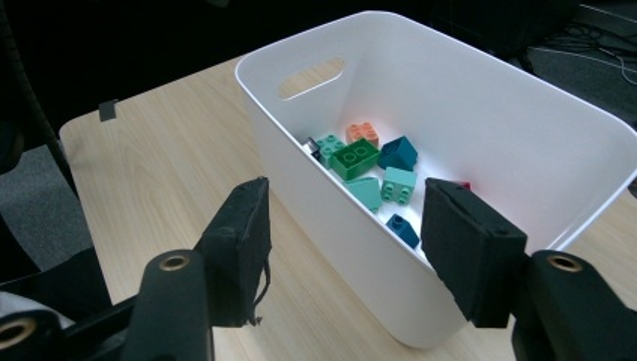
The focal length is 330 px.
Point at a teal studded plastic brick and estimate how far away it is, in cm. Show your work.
Pixel: (398, 181)
Edge pixels: (394, 201), (401, 170)
Size in the image = √((401 - 394)² + (201 - 170)²) = 32 px
True size ≈ 3.3 cm
Depth = focal length × true size / size in the image = 330 × 3.3 / 32 = 34.0 cm
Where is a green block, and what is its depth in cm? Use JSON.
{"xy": [364, 187], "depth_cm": 32.8}
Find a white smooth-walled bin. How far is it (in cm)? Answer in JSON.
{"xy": [502, 133], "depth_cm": 28.5}
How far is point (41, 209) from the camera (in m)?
1.13
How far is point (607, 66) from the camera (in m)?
1.62
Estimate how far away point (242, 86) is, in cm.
24.6
